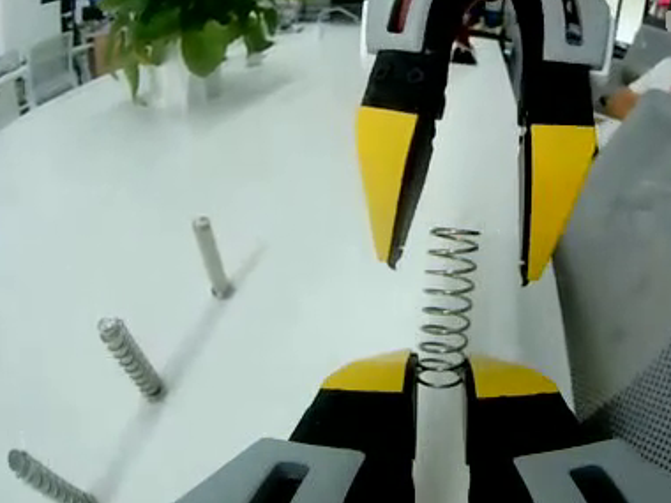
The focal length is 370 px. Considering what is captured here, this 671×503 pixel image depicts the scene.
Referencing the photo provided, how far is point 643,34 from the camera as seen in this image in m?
1.34

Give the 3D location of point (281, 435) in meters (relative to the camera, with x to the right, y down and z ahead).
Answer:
(-0.032, 0.094, 0.175)

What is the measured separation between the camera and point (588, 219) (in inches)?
9.66

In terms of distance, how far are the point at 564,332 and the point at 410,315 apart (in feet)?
0.33

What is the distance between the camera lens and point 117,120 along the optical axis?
0.57 m

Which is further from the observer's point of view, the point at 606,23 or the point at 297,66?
the point at 297,66

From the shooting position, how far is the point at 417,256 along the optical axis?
0.28 metres

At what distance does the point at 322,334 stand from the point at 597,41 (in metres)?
0.21

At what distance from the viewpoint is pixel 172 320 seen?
23.6cm

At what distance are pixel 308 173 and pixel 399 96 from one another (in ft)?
0.92

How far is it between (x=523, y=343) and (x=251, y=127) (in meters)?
0.44

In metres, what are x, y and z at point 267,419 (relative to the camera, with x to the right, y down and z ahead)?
(-0.040, 0.088, 0.183)

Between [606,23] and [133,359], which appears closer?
[606,23]

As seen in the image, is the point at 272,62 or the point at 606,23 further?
the point at 272,62

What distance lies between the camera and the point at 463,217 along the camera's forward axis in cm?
31.2

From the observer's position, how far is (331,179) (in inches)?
14.74

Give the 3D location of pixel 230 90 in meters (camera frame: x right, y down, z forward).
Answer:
(-0.217, -0.296, 0.660)

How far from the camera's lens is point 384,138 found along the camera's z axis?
112mm

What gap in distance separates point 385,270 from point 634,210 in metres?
0.19

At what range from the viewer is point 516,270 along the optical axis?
0.836 feet

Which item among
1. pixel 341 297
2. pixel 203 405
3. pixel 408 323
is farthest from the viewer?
pixel 341 297

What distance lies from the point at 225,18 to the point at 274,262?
17.31 inches

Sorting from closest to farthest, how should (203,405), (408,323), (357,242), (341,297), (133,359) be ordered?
(133,359) → (203,405) → (408,323) → (341,297) → (357,242)
